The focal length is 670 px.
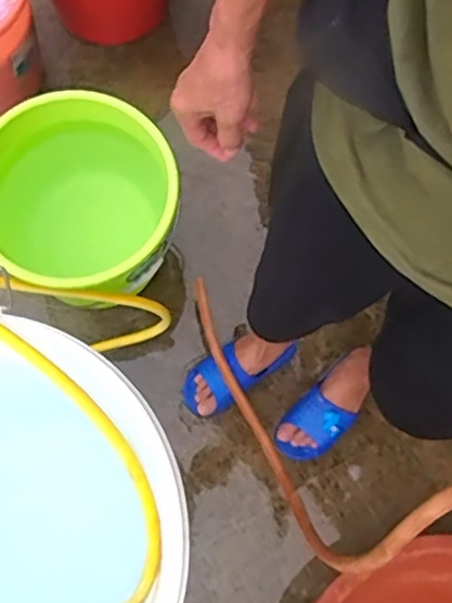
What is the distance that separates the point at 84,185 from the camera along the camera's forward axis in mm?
1308

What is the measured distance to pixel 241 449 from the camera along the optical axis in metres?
1.311

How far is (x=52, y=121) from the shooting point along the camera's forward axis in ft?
3.908

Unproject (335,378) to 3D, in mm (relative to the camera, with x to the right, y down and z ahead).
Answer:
(211, 148, 1309)

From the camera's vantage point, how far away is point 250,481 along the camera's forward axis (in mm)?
1302

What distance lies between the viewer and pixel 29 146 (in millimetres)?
1186

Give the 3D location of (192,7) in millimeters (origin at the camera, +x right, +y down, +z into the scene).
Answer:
(-84, -736, 1662)

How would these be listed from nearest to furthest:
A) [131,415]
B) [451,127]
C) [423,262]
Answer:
1. [451,127]
2. [423,262]
3. [131,415]

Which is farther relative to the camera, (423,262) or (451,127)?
(423,262)

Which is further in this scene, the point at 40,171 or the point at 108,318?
the point at 108,318

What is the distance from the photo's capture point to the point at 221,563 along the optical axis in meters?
1.254

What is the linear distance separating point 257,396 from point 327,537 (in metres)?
0.300

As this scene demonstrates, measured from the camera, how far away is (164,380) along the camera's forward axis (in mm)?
1425

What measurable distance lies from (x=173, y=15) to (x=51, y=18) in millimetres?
294

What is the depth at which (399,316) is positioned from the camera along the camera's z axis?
3.027 feet

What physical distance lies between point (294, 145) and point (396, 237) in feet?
0.734

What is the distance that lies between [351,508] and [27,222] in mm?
821

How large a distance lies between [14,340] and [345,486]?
29.62 inches

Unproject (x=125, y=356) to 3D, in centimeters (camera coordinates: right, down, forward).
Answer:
(-21.3, 11.6, 140.9)

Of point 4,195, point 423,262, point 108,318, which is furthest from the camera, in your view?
point 108,318

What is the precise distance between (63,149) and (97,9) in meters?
0.484

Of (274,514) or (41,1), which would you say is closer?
(274,514)

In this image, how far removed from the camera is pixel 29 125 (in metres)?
1.159
